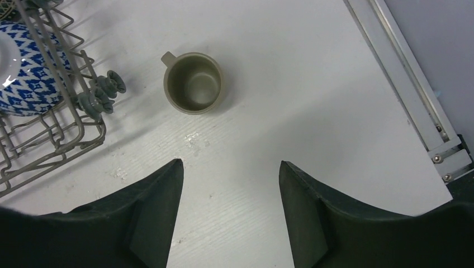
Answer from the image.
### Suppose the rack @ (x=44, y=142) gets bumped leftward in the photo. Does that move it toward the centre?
no

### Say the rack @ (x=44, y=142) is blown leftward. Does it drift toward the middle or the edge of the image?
the edge

